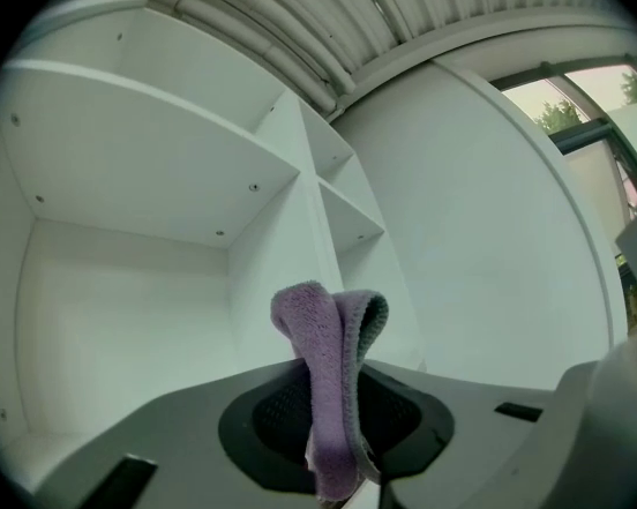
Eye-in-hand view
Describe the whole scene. A folded purple and grey cloth is held in front of an empty white shelving unit with several compartments. Pale pipes and a ribbed ceiling are visible above, and a window on the right shows some greenery outside.
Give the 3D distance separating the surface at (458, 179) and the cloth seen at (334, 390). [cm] 89.4 centimeters
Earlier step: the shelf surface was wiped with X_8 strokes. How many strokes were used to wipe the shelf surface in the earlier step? X_8 strokes
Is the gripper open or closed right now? Closed on a cloth
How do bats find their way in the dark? Many bats use echolocation, making sounds and listening for the echoes.
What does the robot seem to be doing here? Wiping down a shelving unit
